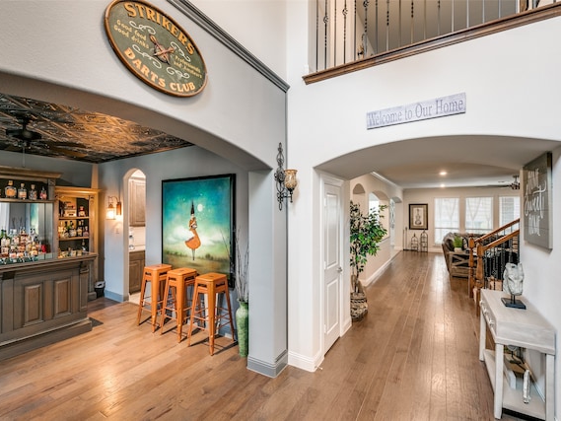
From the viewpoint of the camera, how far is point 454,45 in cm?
213

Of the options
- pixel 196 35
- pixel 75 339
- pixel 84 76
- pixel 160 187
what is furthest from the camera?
pixel 160 187

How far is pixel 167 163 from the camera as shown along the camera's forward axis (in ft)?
14.1

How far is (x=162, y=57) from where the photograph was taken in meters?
1.61

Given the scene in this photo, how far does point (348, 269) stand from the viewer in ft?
12.7

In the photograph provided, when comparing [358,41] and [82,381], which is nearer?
[82,381]

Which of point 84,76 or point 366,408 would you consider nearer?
point 84,76

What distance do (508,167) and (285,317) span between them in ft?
9.16

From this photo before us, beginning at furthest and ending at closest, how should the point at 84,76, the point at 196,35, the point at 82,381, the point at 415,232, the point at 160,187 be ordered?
the point at 415,232, the point at 160,187, the point at 82,381, the point at 196,35, the point at 84,76

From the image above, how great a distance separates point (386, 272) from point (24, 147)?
25.5 feet

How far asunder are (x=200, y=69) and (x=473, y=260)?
20.8 feet

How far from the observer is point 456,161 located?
2.93 m

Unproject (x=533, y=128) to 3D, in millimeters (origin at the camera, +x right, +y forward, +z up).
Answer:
(1727, 1870, 559)

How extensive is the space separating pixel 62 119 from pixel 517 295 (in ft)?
15.8

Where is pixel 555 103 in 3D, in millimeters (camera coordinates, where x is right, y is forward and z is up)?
(1825, 1821, 714)

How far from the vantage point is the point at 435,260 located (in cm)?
902

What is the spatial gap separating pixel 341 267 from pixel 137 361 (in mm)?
2587

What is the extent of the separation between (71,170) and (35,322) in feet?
9.80

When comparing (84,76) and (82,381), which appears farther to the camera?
(82,381)

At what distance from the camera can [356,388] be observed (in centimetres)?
247

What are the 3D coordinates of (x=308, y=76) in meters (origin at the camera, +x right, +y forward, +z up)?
(0.28, 2.75, 1.36)

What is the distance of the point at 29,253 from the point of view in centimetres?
392

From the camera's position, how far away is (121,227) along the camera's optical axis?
16.0 feet
